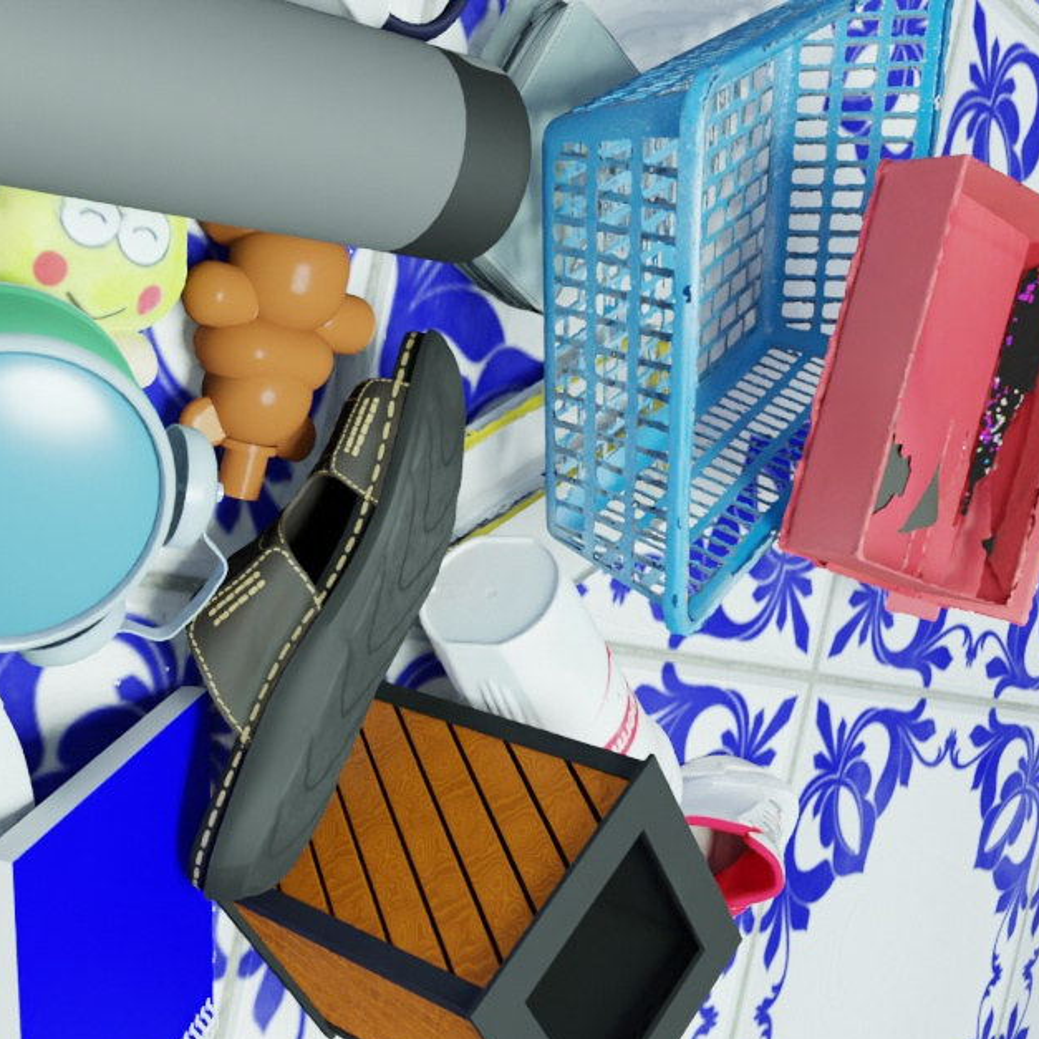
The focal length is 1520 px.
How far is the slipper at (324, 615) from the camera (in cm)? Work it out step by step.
Edge pixels: (443, 345), (191, 879)
Physical span across the view: about 26.2 cm
Span in the image = sqrt((443 - 191)^2 + (879 - 345)^2) = 590 px
Distance from the camera = focal length * physical span / span in the image = 1520 * 26.2 / 590 = 67.5 cm
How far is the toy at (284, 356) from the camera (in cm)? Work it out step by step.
Edge pixels: (249, 230), (249, 501)
Physical span across the view: about 11.7 cm
Span in the image = 501 - 230 = 271 px
Distance from the camera = focal length * physical span / span in the image = 1520 * 11.7 / 271 = 65.6 cm
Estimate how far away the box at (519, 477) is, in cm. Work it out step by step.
Edge pixels: (471, 365), (614, 643)
Physical span across the view: about 16.8 cm
Span in the image = sqrt((614 - 471)^2 + (643 - 365)^2) = 313 px
Distance from the camera = focal length * physical span / span in the image = 1520 * 16.8 / 313 = 81.6 cm
